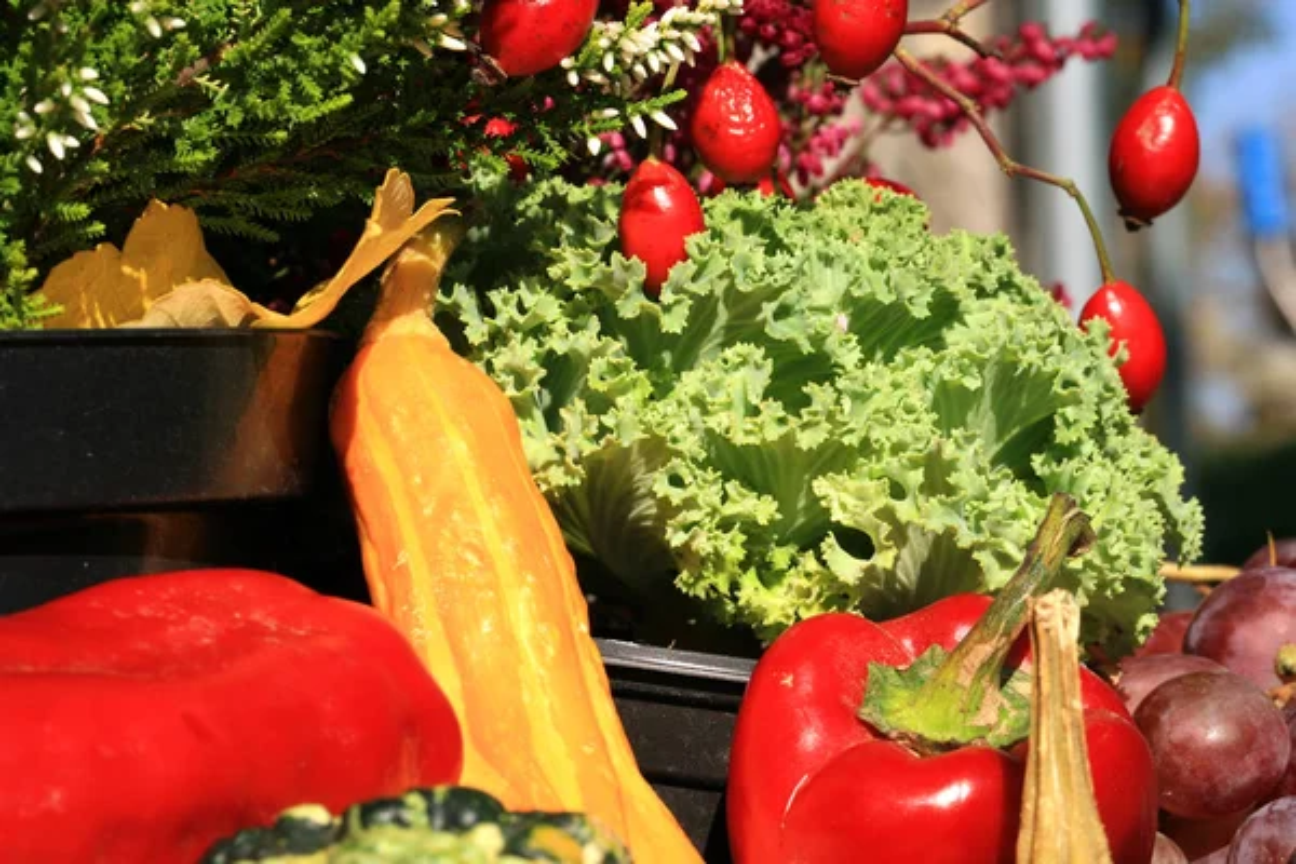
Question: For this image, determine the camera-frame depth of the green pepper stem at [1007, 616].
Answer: around 16.7 inches

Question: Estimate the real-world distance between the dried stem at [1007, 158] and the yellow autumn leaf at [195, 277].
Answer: around 7.1 inches

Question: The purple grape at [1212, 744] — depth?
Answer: around 18.3 inches

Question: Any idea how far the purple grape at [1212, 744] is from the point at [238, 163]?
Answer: around 7.8 inches

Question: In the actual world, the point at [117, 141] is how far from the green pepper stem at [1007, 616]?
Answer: around 6.3 inches

